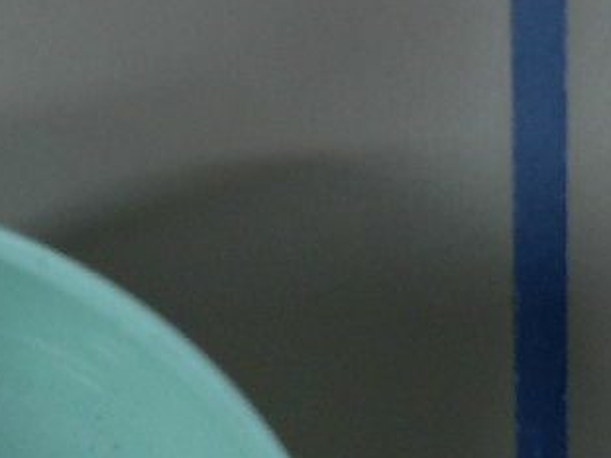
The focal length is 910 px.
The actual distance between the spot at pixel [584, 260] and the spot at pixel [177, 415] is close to 8.2cm.
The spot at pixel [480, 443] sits 17.8cm from the camera.
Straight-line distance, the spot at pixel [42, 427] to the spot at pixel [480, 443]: 8.4cm.
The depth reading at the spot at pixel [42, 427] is 15.7cm.
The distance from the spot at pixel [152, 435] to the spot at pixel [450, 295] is 6.2cm.
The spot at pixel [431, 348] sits 17.6cm from the camera.
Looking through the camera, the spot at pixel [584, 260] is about 17.6cm away.
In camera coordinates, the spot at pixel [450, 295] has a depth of 17.5cm.
